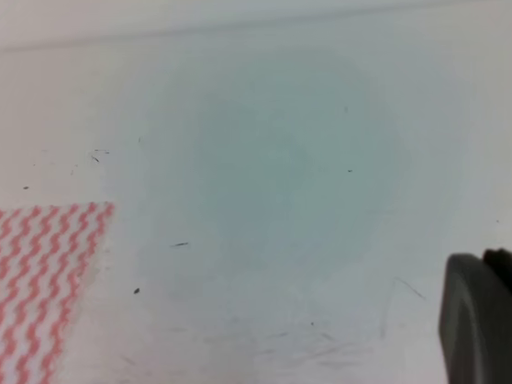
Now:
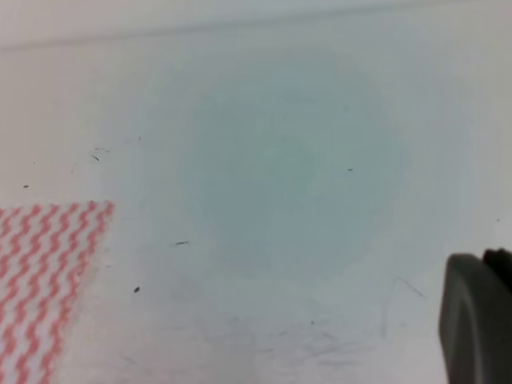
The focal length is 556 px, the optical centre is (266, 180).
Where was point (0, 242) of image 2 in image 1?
[0, 243]
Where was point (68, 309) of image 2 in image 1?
[68, 310]
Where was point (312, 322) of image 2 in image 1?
[311, 323]
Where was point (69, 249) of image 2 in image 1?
[69, 250]
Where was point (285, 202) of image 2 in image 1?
[285, 203]
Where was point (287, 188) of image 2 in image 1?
[287, 190]
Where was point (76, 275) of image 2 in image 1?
[76, 276]
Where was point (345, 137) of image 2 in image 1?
[344, 138]
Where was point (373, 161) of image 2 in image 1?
[373, 162]
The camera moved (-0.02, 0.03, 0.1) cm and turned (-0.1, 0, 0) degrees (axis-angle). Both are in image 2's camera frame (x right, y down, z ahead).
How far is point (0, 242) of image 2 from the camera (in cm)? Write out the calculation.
In image 1: (0, 243)
Lens distortion: small
Without the rotation = (0, 243) rotated by (0.1, 0, 0) degrees = (0, 242)
Disparity in x = 0 − 0 = 0 px, too small to triangulate
Depth by eye ≈ 39.1 cm
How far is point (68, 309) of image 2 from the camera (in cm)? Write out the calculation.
In image 1: (68, 310)
Lens distortion: small
Without the rotation = (68, 310) rotated by (0.1, 0, 0) degrees = (68, 309)
Disparity in x = 68 − 68 = 0 px, too small to triangulate
Depth by eye ≈ 33.7 cm
